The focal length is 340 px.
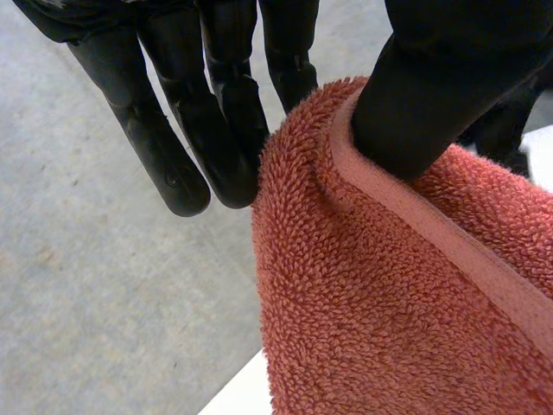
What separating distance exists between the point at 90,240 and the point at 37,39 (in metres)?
0.399

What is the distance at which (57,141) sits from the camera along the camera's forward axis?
24.77 inches

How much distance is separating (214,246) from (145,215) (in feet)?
0.494

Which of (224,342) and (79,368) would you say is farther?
(224,342)

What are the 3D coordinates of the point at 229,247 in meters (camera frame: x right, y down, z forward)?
(-0.102, 0.079, 0.720)

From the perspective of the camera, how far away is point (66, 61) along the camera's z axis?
2.148 feet

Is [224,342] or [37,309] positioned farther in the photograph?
[224,342]

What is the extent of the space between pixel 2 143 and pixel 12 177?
64mm

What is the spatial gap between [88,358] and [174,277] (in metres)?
0.200

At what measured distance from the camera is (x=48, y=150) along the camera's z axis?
622mm

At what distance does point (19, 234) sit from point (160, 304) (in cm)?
27.4

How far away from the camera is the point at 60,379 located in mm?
585

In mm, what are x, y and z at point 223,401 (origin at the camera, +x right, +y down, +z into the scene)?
(-100, 355, 626)

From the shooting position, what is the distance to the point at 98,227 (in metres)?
0.636

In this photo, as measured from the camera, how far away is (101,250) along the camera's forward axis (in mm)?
633

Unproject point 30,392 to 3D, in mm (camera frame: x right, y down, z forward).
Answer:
(-416, 307, 568)

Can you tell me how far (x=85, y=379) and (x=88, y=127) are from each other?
1.524ft

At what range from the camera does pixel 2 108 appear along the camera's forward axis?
604mm

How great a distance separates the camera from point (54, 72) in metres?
0.644

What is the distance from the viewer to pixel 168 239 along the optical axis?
678 millimetres
